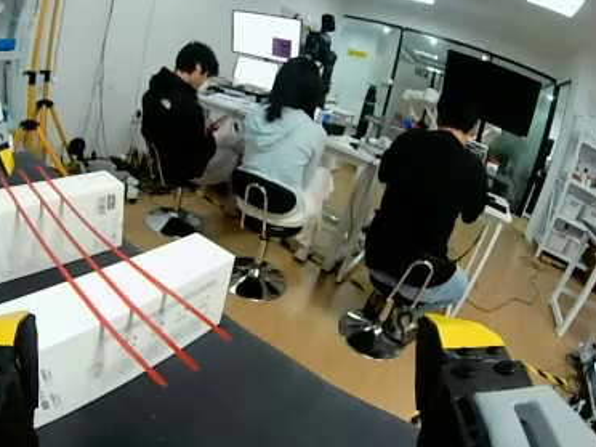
Q1. Need the camera-distance difference: the surface at (282,37) minus the surface at (507,209).
1: 0.3 m 2: 0.6 m 3: 1.3 m
A1. 2

Q2. Of the surface at (90,8) and the surface at (369,386), is the latter farther from the camera?
1: Yes 2: No
A2. 2

Q3. nearer the camera? the surface at (473,311) or the surface at (16,130)
1: the surface at (473,311) 2: the surface at (16,130)
A3. 2

Q4. Checking: how far is the surface at (499,52) from my camera right now?
1: 11.9 m 2: 7.2 m 3: 4.4 m 4: 2.7 m
A4. 3

Q5. I'd like to know the distance between the surface at (499,52) and the surface at (90,8).
1: 18.1 m 2: 10.2 m 3: 5.8 m 4: 31.9 m
A5. 3

